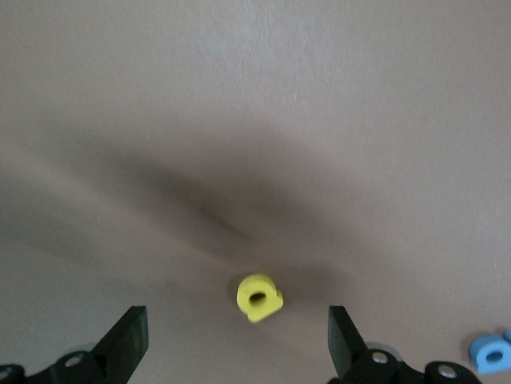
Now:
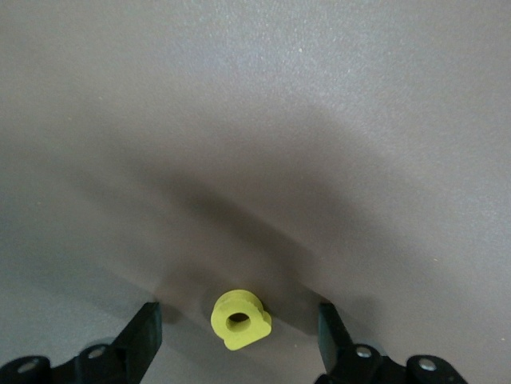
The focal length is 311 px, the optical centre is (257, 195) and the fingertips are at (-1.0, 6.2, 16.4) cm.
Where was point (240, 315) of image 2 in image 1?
[259, 294]
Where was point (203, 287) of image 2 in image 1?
[226, 272]
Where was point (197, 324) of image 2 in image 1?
[225, 302]
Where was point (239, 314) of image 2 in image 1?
[258, 293]
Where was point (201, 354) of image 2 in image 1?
[229, 327]
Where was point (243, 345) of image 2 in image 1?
[262, 317]
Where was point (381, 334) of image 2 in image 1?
[361, 305]
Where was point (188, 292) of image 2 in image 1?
[214, 277]
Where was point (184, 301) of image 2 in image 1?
[211, 284]
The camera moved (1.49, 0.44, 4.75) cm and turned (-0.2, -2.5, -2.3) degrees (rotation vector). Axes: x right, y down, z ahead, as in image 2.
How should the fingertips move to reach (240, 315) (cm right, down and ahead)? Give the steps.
Match in image 1: (259, 294)
Lens distortion: small
Without the rotation = (259, 294) rotated by (0.2, 2.5, 2.3) degrees = (269, 293)
Disparity in x = 269 - 240 = 29 px
Pixels from centre = 269 - 257 = 12 px
Depth = (focal length * move right - pixels from centre * move ahead) / disparity = (311 * 1.49 - 12 * 4.75) / 29 = (463.39 - 57) / 29 = 406.39 / 29 = 14.0 cm
Right of the camera = (x - centre x) * depth / focal length = (240 - 257) * 14.0 / 311 = -0.8 cm
Down from the camera = (y - centre y) * depth / focal length = (315 - 195) * 14.0 / 311 = 5.4 cm
From the fingertips = (right, down, depth) - fingertips = (-0.8, 5.4, 14.0) - (-1.0, 6.2, 16.4) = (0.2, -0.8, -2.4) cm
Between the fingers? yes
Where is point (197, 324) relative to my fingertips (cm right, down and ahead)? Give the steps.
Match in image 1: (225, 302)
Lens distortion: small
Without the rotation = (225, 302) rotated by (0.2, 2.5, 2.3) degrees = (234, 299)
Disparity in x = 234 - 197 = 37 px
Pixels from centre = 234 - 257 = -23 px
Depth = (focal length * move right - pixels from centre * move ahead) / disparity = (311 * 1.49 - (-23) * 4.75) / 37 = (463.39 - (-109.25)) / 37 = 572.64 / 37 = 15.5 cm
Right of the camera = (x - centre x) * depth / focal length = (197 - 257) * 15.5 / 311 = -3.0 cm
Down from the camera = (y - centre y) * depth / focal length = (324 - 195) * 15.5 / 311 = 6.4 cm
From the fingertips = (right, down, depth) - fingertips = (-3.0, 6.4, 15.5) - (-1.0, 6.2, 16.4) = (-2.0, 0.2, -0.9) cm
Between the fingers? maybe
